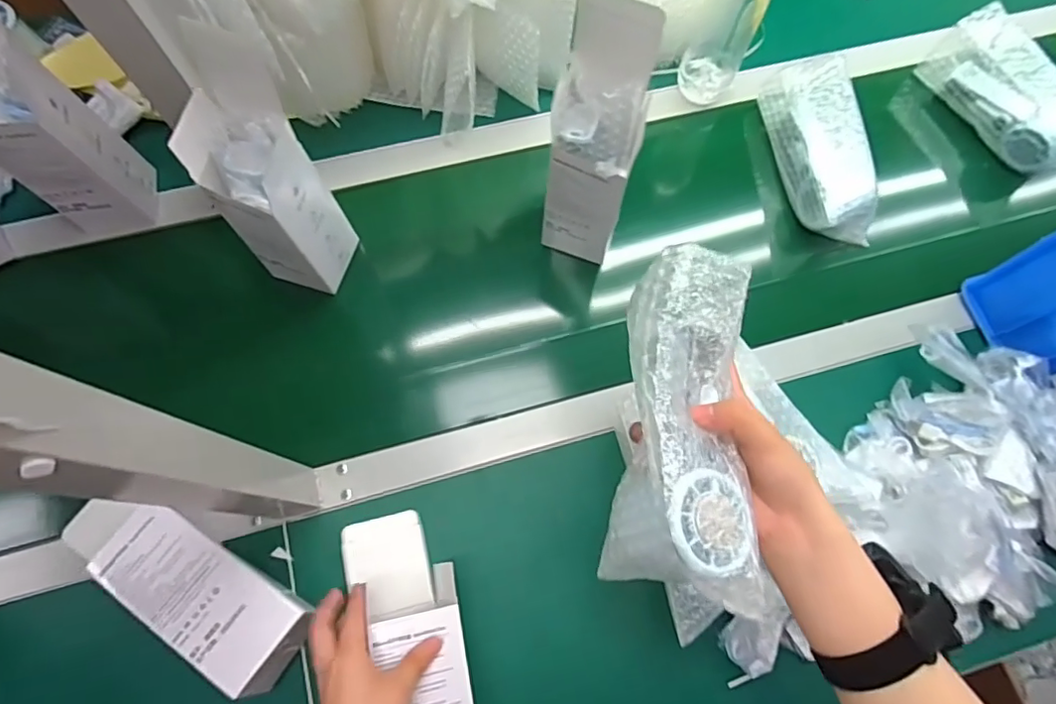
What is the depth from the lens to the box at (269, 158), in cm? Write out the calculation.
Opposite edges: (180, 17), (328, 294)
Real size parallel to the image plane ≈ 27.9 cm
Size in the image = √((328 - 180)² + (294 - 17)²) = 314 px
Focal length ≈ 560 px
Distance from the camera = focal length · real size / size in the image = 560 · 27.9 / 314 = 49.8 cm
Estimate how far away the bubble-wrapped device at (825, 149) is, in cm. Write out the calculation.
Opposite edges: (804, 59), (859, 246)
Real size parallel to the image plane ≈ 21.8 cm
Size in the image = √((859 - 804)² + (246 - 59)²) = 195 px
Distance from the camera = focal length · real size / size in the image = 560 · 21.8 / 195 = 62.6 cm
